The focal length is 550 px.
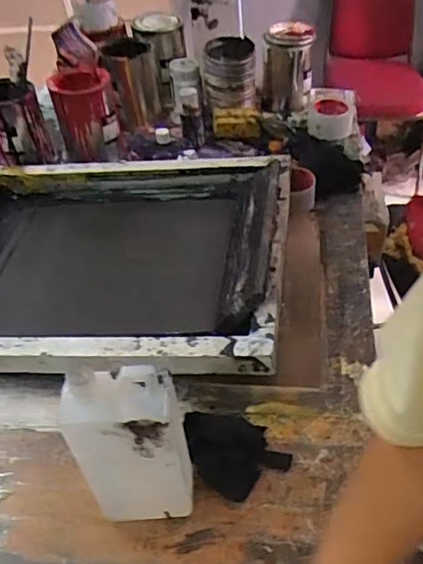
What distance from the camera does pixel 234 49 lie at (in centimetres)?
120.9

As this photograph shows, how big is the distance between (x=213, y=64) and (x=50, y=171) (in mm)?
399

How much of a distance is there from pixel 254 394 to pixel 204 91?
72.5 cm

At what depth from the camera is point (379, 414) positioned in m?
0.376

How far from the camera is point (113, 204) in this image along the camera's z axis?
39.86 inches

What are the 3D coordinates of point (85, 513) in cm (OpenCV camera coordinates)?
(-14.1, 26.2, 60.5)

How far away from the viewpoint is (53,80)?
1.037m

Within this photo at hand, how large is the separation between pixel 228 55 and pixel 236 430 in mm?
840

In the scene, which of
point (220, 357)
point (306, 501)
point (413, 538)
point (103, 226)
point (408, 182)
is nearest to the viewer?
point (413, 538)

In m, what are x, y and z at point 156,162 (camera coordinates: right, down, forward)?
(-0.093, -0.207, 1.039)

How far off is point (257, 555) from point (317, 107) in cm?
99.9

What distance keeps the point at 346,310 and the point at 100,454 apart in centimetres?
45.7

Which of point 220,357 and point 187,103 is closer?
point 220,357

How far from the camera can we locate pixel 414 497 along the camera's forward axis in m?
0.392

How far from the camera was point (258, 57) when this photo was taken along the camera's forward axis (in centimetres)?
122.4

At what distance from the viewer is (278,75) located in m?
1.251

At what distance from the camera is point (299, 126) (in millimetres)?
1236

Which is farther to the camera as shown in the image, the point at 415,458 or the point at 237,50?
the point at 237,50

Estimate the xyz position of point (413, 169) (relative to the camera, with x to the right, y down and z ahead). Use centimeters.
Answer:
(97.1, -52.9, 261.2)

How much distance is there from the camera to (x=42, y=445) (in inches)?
26.78

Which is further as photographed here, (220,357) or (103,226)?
(103,226)

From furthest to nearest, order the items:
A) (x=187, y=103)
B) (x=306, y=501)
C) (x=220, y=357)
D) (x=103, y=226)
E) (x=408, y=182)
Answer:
(x=408, y=182)
(x=187, y=103)
(x=103, y=226)
(x=220, y=357)
(x=306, y=501)

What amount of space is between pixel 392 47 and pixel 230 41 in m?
1.722
